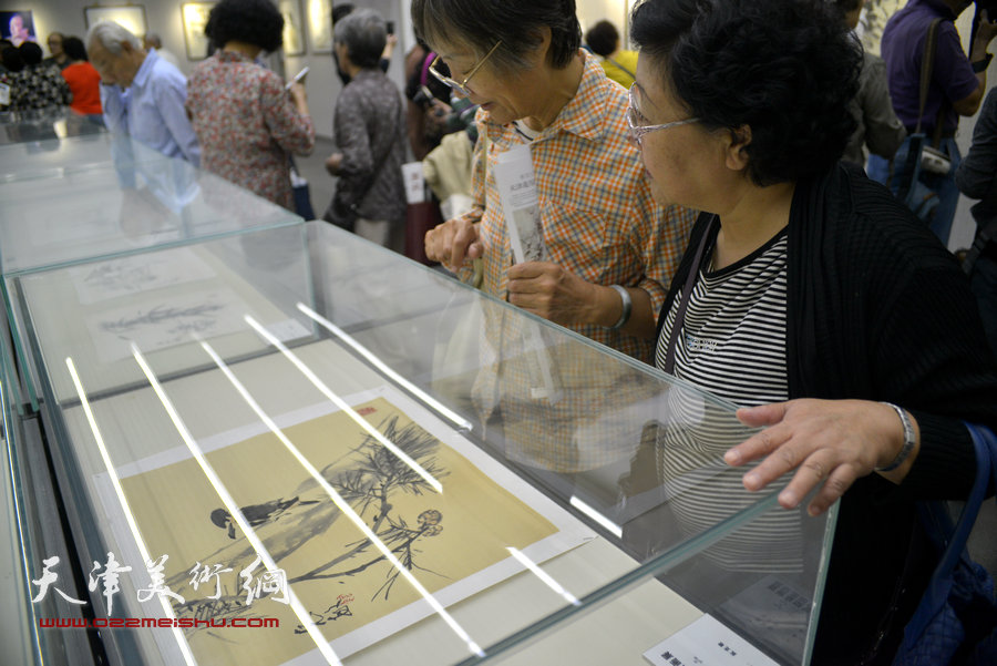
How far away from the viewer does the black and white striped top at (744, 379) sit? 1.28 meters
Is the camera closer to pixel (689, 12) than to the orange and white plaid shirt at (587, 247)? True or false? true
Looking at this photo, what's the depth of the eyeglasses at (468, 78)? 1.52 meters
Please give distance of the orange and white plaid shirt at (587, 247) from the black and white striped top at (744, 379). 0.41 meters
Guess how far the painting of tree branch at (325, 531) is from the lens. 1.14 meters
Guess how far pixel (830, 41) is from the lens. 1.21 meters
